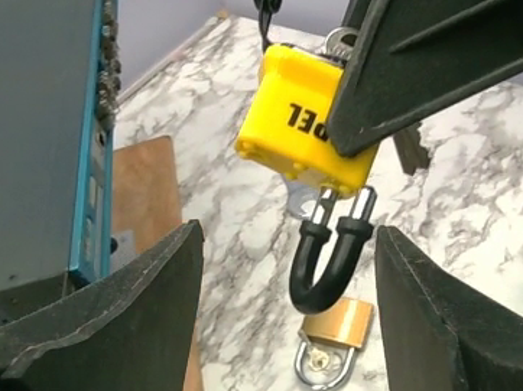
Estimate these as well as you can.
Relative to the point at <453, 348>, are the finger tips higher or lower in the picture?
Higher
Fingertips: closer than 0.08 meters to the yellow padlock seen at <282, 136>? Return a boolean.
True
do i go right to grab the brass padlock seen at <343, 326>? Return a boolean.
True
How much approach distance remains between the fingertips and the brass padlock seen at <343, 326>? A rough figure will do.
About 0.16 meters
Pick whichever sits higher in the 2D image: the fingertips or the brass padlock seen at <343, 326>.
The fingertips
